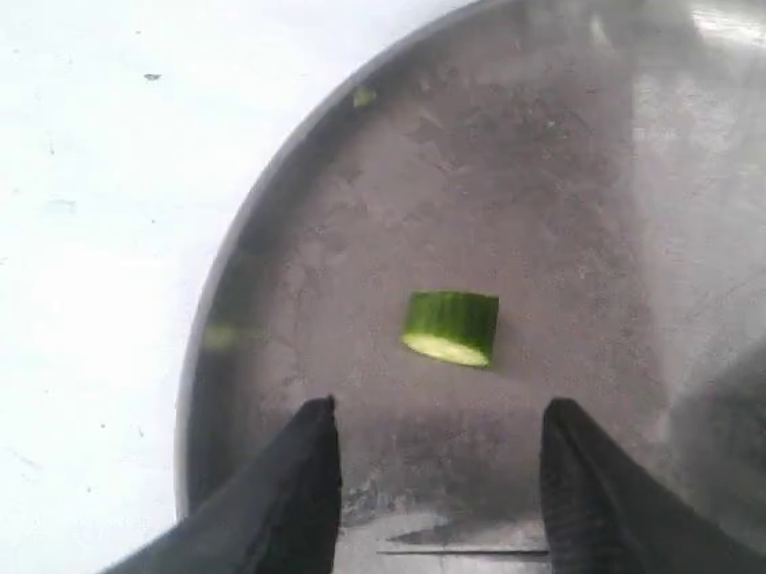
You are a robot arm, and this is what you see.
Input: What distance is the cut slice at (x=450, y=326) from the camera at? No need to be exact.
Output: About 15 cm.
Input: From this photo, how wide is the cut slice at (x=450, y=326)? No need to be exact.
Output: About 2 cm across.
